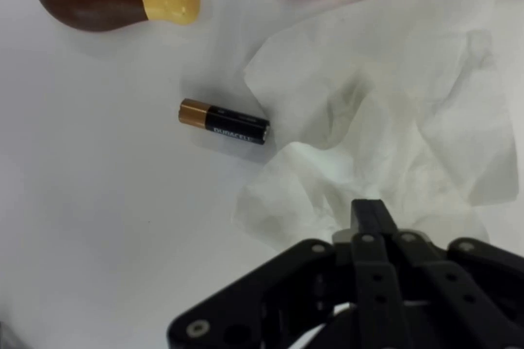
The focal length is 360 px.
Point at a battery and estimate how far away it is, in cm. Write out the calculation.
Location: (225, 121)
Opposite edges: (179, 109), (268, 133)
Span in pixels = √((268 - 179)² + (133 - 109)²) = 92 px
Physical span ≈ 4.8 cm
Depth = focal length · physical span / span in pixels = 360 · 4.8 / 92 = 18.8 cm
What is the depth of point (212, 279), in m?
0.229
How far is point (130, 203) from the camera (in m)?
0.221
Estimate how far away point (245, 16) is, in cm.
18.0
